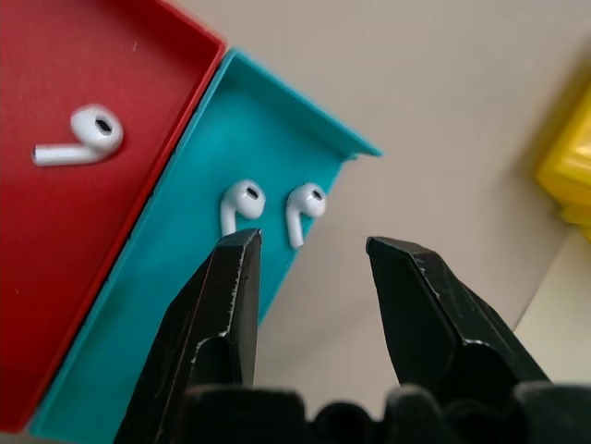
real distance point 244,215 to the tray at 176,268:
0.035 m.
real distance point 480,317 to point 90,25:
0.150 m.
real distance point 129,164 to point 237,51:
0.058 m.
real distance point 190,69 to point 542,277:
0.249 m.
estimated depth of point 190,69:
0.140 m.
nearer item, point 90,25 vs point 542,277:
Point 90,25.
